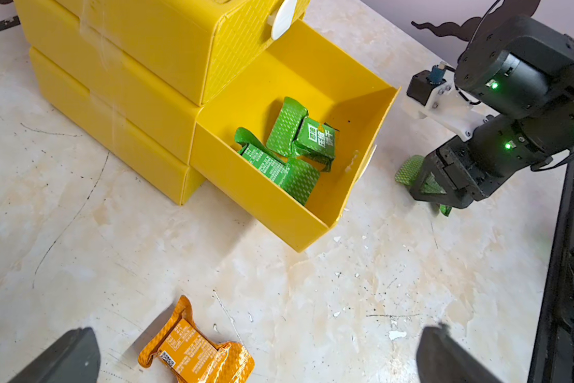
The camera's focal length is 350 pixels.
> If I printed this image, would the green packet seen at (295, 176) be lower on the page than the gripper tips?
No.
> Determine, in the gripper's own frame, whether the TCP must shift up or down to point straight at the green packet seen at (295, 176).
It's down.
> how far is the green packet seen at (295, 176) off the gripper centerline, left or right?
1.6 in right, roughly.
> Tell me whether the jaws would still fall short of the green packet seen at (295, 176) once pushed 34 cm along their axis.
No.
